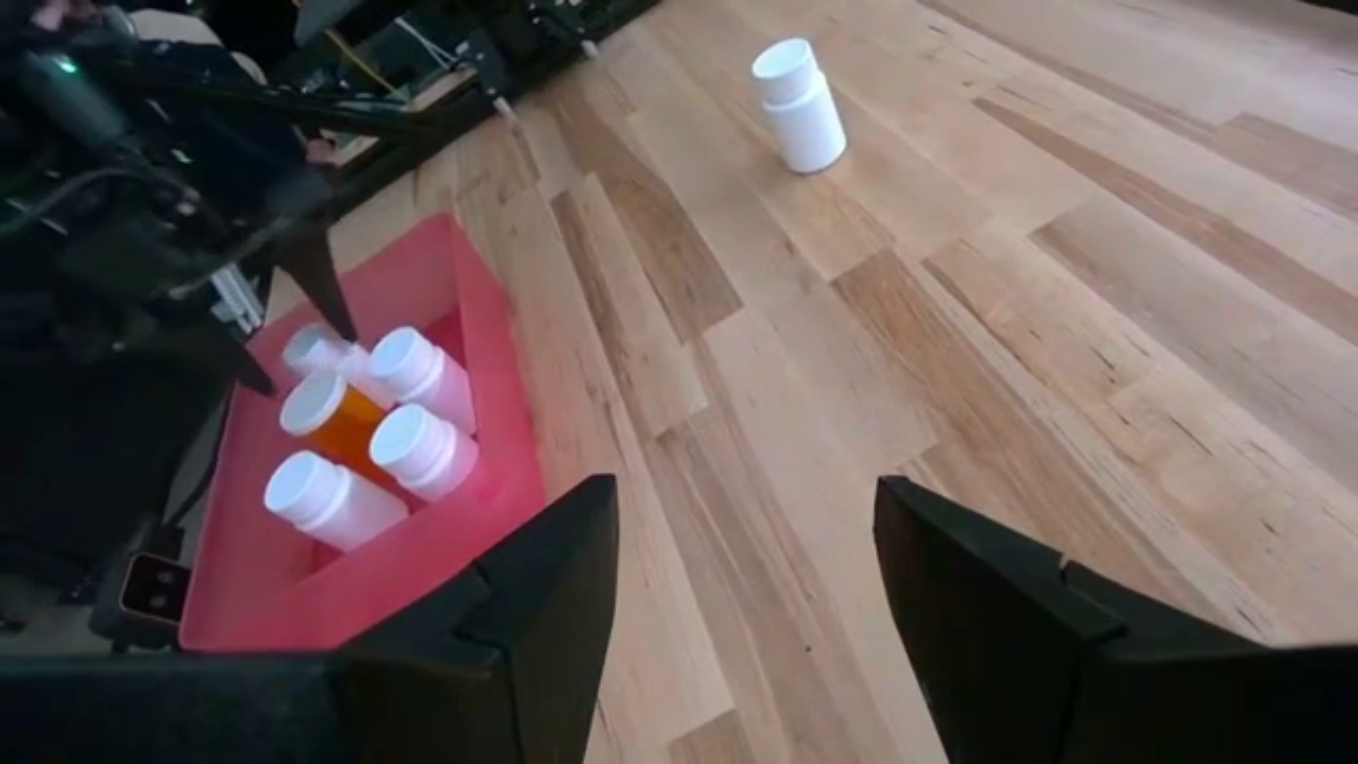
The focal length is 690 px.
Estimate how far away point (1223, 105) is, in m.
0.33
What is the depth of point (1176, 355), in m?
0.28
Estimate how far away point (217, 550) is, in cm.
39.0
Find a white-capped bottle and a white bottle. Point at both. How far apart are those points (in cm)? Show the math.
White-capped bottle: at (319, 351), depth ≈ 43.1 cm
White bottle: at (336, 508), depth ≈ 37.0 cm
Difference in the image plane ≈ 9.7 cm
Depth difference = 43.1 - 37.0 = 6.1 cm
Straight-line distance = √(difference in the image plane² + depth difference²) = √(9.7² + 6.1²) = 11.5 cm
